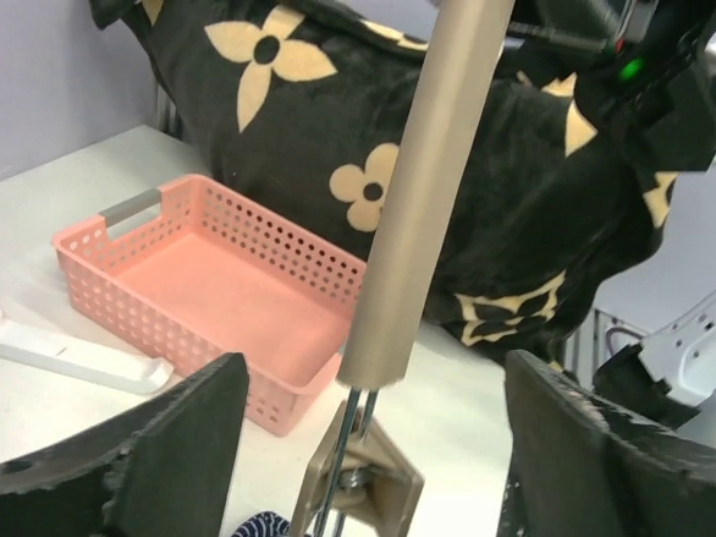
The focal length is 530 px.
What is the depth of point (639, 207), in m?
0.557
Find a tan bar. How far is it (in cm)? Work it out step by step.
Location: (469, 33)
Edges: (392, 182), (454, 200)
Size in pixels = √((454 - 392)² + (200 - 182)²) = 65 px
Actual size ≈ 1.5 cm
Distance = focal length · actual size / size in pixels = 530 · 1.5 / 65 = 12.2 cm
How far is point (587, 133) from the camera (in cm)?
52.8
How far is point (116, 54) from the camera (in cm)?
74.5
